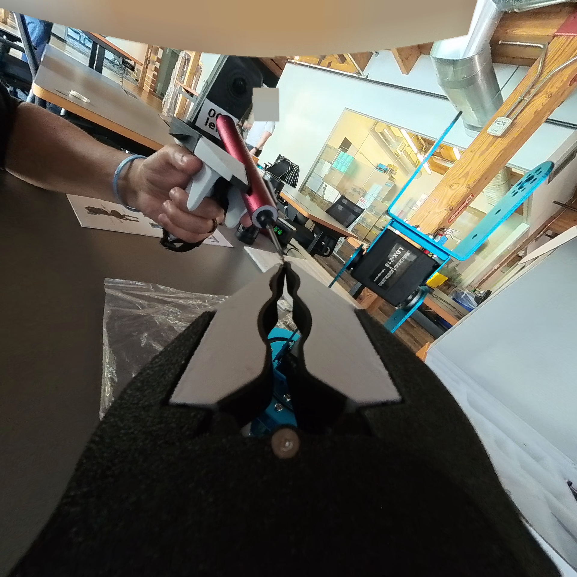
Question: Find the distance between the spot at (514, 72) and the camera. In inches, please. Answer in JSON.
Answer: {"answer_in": 113.6}

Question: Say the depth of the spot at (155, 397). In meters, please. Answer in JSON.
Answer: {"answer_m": 0.064}

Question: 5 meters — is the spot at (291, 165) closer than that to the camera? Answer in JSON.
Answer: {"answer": true}

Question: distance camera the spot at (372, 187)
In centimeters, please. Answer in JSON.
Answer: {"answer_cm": 459.7}

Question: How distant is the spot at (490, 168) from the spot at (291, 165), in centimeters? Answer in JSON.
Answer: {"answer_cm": 239.8}

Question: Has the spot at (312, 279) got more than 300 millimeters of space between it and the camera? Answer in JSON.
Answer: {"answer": false}

